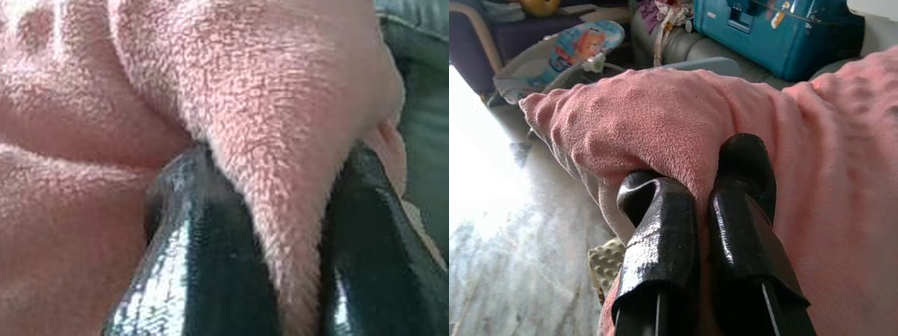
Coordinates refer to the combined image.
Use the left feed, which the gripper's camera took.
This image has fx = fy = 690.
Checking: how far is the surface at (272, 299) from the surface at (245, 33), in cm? about 3.7 cm
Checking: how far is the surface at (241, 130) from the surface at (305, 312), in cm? about 2.1 cm
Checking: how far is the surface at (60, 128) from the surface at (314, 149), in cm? about 5.3 cm
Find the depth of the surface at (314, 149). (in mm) about 72 mm
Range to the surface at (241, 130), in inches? about 2.9 in
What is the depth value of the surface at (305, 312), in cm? about 6.5 cm
